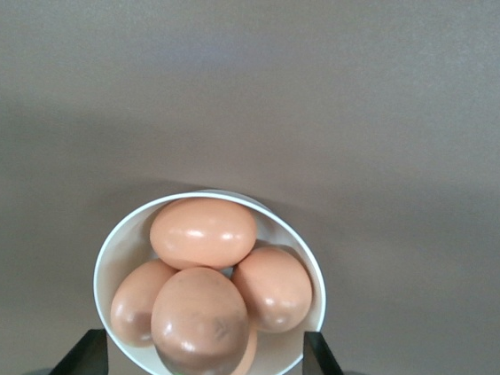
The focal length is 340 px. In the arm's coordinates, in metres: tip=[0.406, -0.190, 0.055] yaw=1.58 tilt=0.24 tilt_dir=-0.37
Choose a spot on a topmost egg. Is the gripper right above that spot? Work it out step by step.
Topmost egg: pixel (199, 323)
Where the gripper would land: (208, 339)
Gap right in the image: about -0.001 m
Gap up in the image: about 0.018 m
Image right, in the arm's axes = (cos(yaw), sin(yaw)) = (cos(1.58), sin(1.58)) = (-0.009, 1.000)
Image up, in the arm's axes = (-sin(yaw), cos(yaw)) = (-1.000, -0.009)
Move = gap right * image right + gap up * image up = -0.001 * (-0.009, 1.000) + 0.018 * (-1.000, -0.009) = (-0.018, -0.001) m
New position = tip + move = (0.406, -0.190) + (-0.018, -0.001) = (0.388, -0.191) m
Length of the move = sqrt((-0.018)^2 + (-0.001)^2) = 0.018 m
Lined up (within 0.02 m)? 0.018 < 0.02, so yes
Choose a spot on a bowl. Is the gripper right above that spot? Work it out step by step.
Bowl: pixel (113, 266)
Where the gripper would land: (208, 339)
Gap right in the image: about -0.054 m
Gap up in the image: about 0.023 m
Image right, in the arm's axes = (cos(yaw), sin(yaw)) = (cos(1.58), sin(1.58)) = (-0.009, 1.000)
Image up, in the arm's axes = (-sin(yaw), cos(yaw)) = (-1.000, -0.009)
Move = gap right * image right + gap up * image up = -0.054 * (-0.009, 1.000) + 0.023 * (-1.000, -0.009) = (-0.023, -0.054) m
New position = tip + move = (0.406, -0.190) + (-0.023, -0.054) = (0.383, -0.244) m
Length of the move = sqrt((-0.023)^2 + (-0.054)^2) = 0.059 m
Lined up (within 0.02 m)? 0.059 >= 0.02, so no
